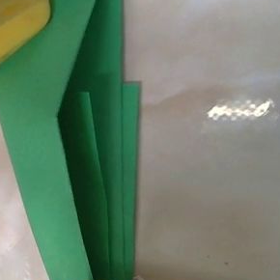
nearer of the spot at pixel <18, 242> and the spot at pixel <224, 164>: the spot at pixel <224, 164>
lens-to-green paper at <102, 145> distance: 3.6 inches
true distance the spot at pixel <224, 164> to the spot at pixel <18, 242>: 2.6 inches
